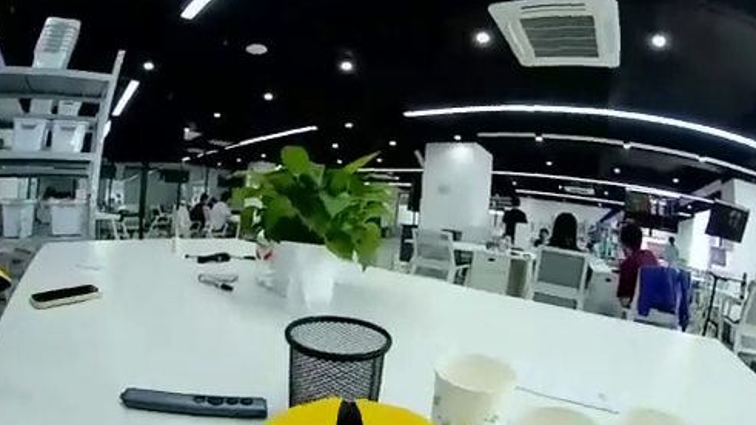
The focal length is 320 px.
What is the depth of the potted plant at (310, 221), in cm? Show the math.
Real size ≈ 26.9 cm
Endpoints: (271, 241), (383, 186)
Size in the image = √((383 − 271)² + (241 − 186)²) = 125 px
Distance = focal length × real size / size in the image = 320 × 26.9 / 125 = 68.9 cm
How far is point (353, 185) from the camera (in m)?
0.684
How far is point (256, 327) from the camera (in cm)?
52.4
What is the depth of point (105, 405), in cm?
23.2
